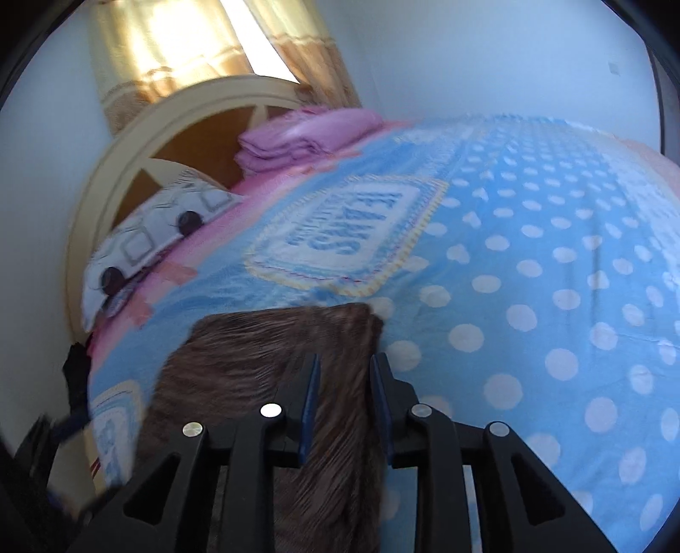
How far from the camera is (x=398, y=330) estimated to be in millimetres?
223

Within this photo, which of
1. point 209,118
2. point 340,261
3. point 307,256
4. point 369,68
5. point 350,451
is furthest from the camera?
point 369,68

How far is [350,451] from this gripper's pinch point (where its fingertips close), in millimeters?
51

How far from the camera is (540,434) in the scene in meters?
0.116

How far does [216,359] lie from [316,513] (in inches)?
6.17

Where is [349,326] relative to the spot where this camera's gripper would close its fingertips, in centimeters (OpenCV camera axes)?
(0.4, -1.2, 5.8)

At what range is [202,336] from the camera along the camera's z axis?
0.765 feet

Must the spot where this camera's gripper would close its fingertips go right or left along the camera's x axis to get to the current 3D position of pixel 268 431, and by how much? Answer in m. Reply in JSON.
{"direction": "left", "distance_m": 0.022}

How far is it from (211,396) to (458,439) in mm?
187

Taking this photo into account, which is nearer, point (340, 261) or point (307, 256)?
point (340, 261)

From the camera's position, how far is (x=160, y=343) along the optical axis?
31.1 cm

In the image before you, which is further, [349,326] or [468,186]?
[468,186]

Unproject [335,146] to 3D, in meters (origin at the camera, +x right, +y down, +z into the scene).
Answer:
(-0.026, -0.520, 0.830)

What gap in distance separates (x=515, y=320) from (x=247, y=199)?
718mm

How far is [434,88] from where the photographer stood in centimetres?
149.5

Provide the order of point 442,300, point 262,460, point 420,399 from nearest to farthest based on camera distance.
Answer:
point 262,460, point 420,399, point 442,300

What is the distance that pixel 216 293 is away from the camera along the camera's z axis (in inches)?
14.19

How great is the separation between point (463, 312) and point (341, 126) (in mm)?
947

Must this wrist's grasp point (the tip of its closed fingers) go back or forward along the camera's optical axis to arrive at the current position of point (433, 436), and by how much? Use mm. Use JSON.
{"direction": "back", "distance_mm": 69}

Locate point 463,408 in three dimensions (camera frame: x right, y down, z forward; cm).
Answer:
(8.4, 8.0, 15.5)

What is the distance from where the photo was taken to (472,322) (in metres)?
0.204

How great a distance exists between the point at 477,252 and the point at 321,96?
142.1 centimetres

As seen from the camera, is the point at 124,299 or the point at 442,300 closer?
the point at 442,300

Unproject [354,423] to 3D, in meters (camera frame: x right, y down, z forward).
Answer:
(0.007, 0.076, 0.139)

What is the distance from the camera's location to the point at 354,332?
0.183m

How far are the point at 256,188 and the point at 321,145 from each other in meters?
0.272

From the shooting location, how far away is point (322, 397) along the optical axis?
0.514 ft
